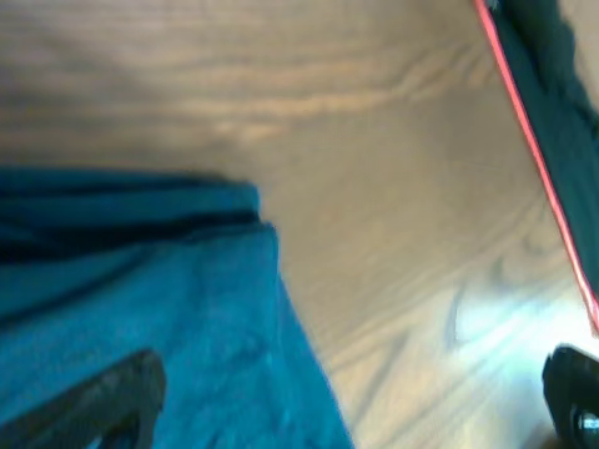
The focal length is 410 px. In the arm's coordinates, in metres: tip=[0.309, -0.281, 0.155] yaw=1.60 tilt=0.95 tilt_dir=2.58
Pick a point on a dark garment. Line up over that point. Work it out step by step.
Dark garment: pixel (115, 263)
Spot straight below the gripper: (182, 352)
Error right in the image: about -0.036 m
Error up in the image: about 0.039 m
Image right, in the arm's axes = (cos(yaw), sin(yaw)) = (cos(1.60), sin(1.60)) = (-0.029, 1.000)
Image up, in the arm's axes = (-sin(yaw), cos(yaw)) = (-1.000, -0.029)
Move = error right * image right + error up * image up = -0.036 * (-0.029, 1.000) + 0.039 * (-1.000, -0.029) = (-0.038, -0.037) m
New position = tip + move = (0.309, -0.281) + (-0.038, -0.037) = (0.271, -0.318) m
Length of the move = sqrt((-0.038)^2 + (-0.037)^2) = 0.053 m
Lined up before moving (within 0.02 m)? 0.053 >= 0.02, so no
